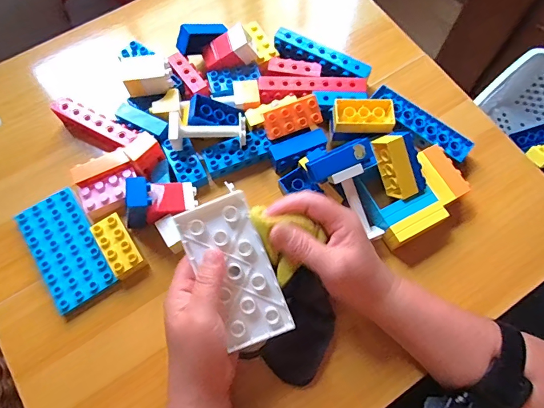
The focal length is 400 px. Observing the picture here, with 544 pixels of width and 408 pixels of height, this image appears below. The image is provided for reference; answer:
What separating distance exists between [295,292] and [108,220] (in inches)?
8.30

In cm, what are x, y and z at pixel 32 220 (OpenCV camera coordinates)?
(-26.3, 1.8, 43.8)

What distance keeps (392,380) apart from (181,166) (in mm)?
317

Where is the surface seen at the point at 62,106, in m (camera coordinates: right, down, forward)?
(-0.245, -0.114, 0.467)

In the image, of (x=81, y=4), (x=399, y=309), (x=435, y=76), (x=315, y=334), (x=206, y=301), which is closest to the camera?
(x=206, y=301)

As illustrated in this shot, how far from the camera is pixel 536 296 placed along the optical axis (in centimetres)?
71.8

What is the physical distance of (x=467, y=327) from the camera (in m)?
0.35

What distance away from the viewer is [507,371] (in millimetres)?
340

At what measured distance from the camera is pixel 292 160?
0.45 m

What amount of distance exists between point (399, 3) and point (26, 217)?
119.0cm

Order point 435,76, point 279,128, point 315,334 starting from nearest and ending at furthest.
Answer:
point 315,334 → point 279,128 → point 435,76

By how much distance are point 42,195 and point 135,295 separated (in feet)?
0.53

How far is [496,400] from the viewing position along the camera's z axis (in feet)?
1.11

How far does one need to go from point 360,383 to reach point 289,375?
0.08m

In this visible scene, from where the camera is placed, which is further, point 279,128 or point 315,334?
point 279,128

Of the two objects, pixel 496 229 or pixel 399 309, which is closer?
pixel 399 309

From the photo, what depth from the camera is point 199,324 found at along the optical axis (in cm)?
31.4

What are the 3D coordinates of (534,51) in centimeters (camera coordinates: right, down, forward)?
(40.7, -23.6, 62.1)

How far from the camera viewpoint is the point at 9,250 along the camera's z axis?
0.43 meters

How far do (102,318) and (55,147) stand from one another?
0.21 meters

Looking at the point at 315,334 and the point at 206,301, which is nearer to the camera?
the point at 206,301

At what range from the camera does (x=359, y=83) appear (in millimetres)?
479

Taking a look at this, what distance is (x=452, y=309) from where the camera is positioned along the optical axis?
0.36m
